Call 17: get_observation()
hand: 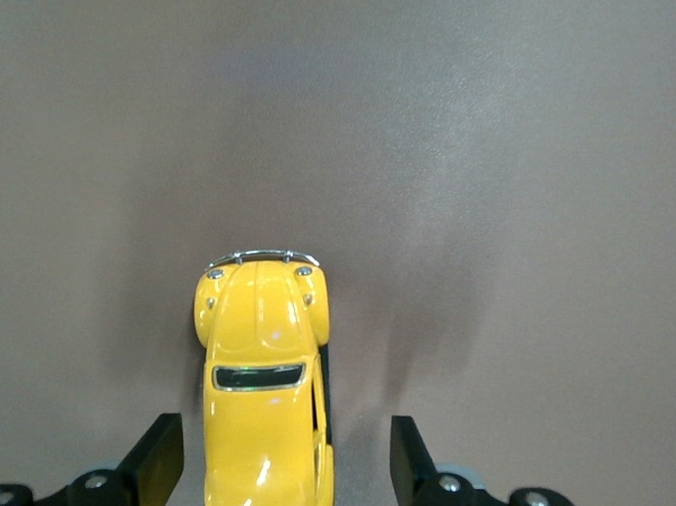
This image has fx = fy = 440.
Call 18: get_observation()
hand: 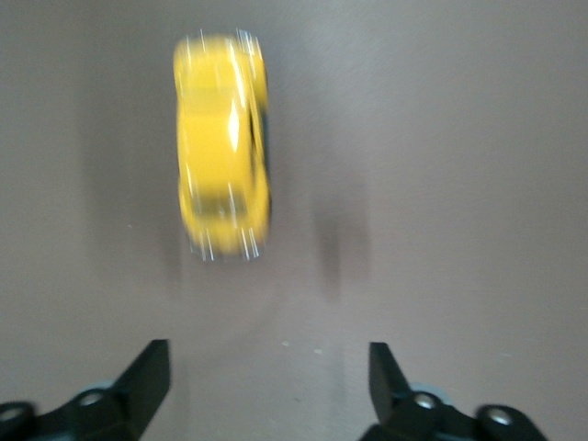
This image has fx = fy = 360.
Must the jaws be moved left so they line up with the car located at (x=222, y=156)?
Yes
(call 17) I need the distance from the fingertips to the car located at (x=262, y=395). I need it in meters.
0.03 metres
